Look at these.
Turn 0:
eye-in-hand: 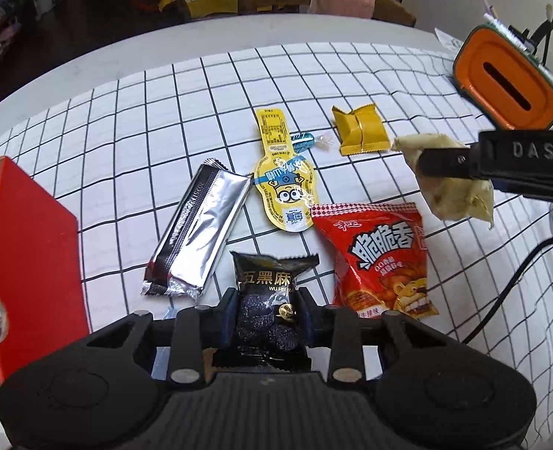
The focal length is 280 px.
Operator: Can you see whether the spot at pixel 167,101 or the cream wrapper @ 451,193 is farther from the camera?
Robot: The spot at pixel 167,101.
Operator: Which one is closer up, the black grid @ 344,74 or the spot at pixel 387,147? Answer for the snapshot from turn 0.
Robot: The spot at pixel 387,147.
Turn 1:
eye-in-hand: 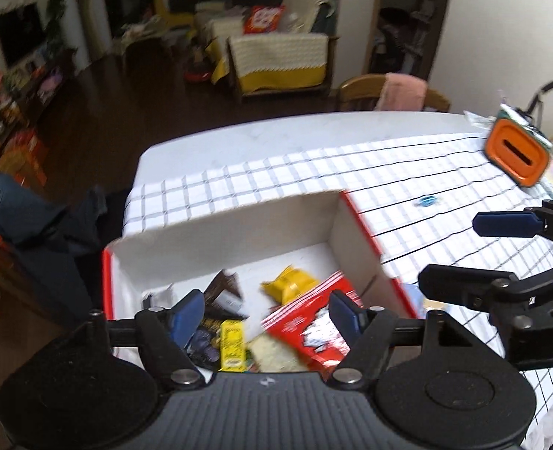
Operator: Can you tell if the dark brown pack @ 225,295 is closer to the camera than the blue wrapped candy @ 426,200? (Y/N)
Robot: Y.
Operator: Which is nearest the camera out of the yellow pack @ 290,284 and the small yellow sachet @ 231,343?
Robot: The small yellow sachet.
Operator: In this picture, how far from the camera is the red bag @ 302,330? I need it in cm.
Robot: Around 25.0 cm.
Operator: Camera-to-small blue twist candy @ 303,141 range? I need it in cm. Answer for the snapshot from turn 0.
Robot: Around 25.1 cm.
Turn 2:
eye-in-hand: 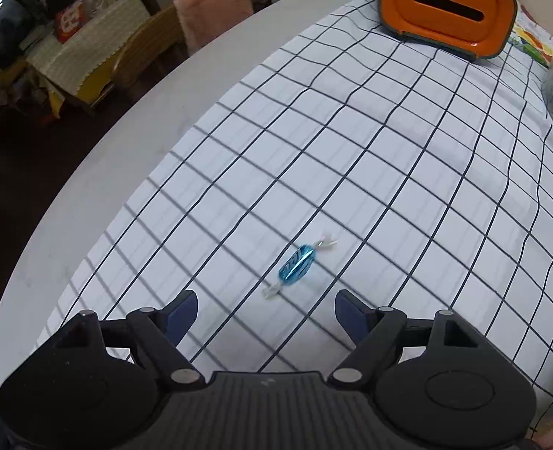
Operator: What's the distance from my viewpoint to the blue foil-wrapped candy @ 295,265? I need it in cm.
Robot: Around 20.8 cm.
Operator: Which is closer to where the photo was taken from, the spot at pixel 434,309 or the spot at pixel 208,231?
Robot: The spot at pixel 434,309.
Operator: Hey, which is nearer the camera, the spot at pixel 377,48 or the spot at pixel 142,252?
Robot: The spot at pixel 142,252.
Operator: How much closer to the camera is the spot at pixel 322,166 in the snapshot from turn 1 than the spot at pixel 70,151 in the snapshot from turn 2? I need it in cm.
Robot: 84.8 cm.
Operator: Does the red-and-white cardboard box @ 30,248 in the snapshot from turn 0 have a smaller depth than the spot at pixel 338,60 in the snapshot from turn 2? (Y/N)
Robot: Y.
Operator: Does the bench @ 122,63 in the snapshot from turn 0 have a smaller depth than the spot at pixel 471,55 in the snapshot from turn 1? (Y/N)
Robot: Y.
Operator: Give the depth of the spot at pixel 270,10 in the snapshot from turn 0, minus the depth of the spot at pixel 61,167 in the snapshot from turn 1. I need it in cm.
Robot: -105.3 cm.
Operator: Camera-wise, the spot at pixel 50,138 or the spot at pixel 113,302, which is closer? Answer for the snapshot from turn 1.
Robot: The spot at pixel 113,302.
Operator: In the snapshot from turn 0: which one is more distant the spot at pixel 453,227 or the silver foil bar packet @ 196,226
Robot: The spot at pixel 453,227.
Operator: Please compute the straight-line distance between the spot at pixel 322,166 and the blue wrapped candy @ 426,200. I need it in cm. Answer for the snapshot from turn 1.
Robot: Around 20.6 cm.
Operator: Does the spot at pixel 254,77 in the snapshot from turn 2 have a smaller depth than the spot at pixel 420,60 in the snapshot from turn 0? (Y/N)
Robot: Y.
